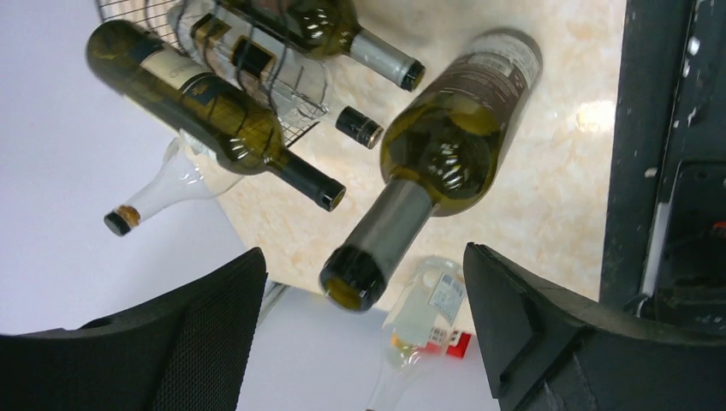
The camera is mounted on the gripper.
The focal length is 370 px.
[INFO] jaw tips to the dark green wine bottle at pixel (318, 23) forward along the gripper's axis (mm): 266
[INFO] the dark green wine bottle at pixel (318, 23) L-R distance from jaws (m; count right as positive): -0.047
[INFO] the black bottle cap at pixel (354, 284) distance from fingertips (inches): 0.6
